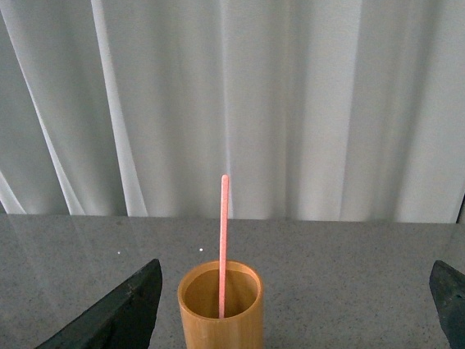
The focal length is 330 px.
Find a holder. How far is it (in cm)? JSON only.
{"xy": [222, 331], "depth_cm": 28.6}
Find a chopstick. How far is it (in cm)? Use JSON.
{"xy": [223, 241], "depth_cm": 33.6}
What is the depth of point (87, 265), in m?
0.532
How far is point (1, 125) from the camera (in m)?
0.582
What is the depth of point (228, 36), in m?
0.469
